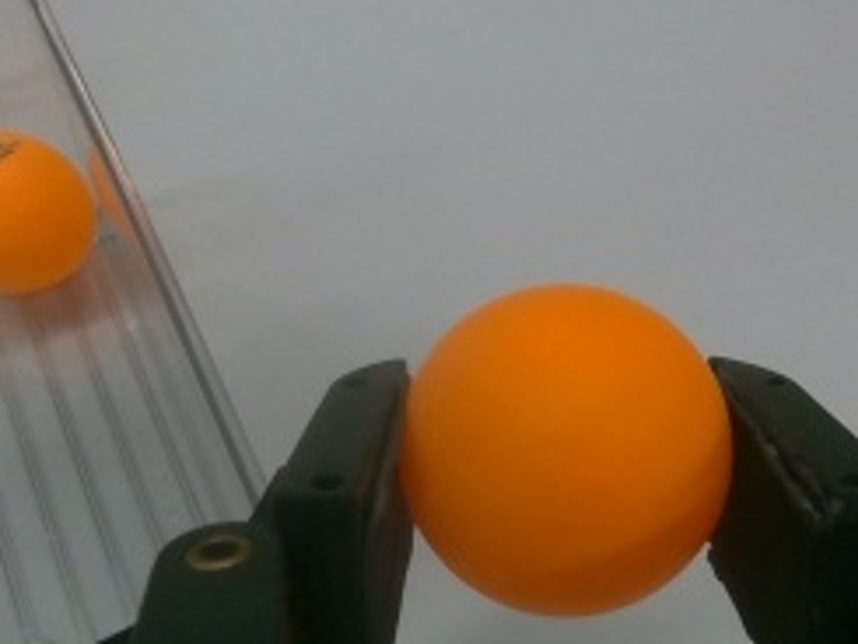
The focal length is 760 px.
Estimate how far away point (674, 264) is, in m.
0.256
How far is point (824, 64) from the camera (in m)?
0.334
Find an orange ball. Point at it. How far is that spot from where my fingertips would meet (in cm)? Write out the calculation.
Where the fingertips would meet: pixel (548, 425), depth ~ 11.4 cm
Orange ball: pixel (569, 418), depth ~ 6.8 cm
Ahead = object depth - fingertip depth = 6.8 - 11.4 = -4.6 cm
Right of the fingertips ~ -0.2 cm
Down from the fingertips ~ -0.4 cm
Total distance = sqrt(ahead**2 + right**2 + down**2) = sqrt((-4.6)**2 + (-0.2)**2 + (-0.4)**2) = 4.6 cm
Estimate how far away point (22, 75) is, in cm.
24.3
